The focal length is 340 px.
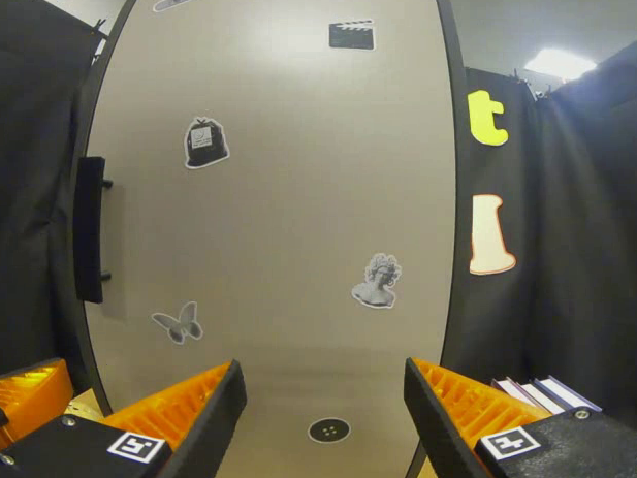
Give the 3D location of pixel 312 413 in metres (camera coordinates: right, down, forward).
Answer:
(-0.007, 0.200, 0.288)

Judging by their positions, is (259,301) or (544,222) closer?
(259,301)

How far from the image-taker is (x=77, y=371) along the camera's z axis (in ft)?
2.582

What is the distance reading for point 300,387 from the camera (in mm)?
286

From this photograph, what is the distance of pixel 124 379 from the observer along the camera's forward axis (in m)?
0.285

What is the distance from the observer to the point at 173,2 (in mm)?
262

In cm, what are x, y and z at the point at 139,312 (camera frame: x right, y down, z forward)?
(-17.4, 8.4, 28.1)

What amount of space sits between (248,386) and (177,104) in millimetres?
316

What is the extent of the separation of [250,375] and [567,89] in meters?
1.176

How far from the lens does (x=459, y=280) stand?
0.273 metres

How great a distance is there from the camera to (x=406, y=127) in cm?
26.6

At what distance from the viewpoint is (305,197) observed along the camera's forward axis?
27.3 cm

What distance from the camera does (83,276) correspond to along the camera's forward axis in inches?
9.67

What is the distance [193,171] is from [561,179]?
93.0 cm

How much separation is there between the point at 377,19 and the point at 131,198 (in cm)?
31.7

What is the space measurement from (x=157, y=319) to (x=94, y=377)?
0.142 meters

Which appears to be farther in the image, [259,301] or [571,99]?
[571,99]

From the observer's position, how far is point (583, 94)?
0.644m

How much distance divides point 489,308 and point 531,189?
0.429 m

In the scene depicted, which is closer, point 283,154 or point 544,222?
point 283,154

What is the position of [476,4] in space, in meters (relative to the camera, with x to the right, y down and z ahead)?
(1.050, -1.730, 1.443)
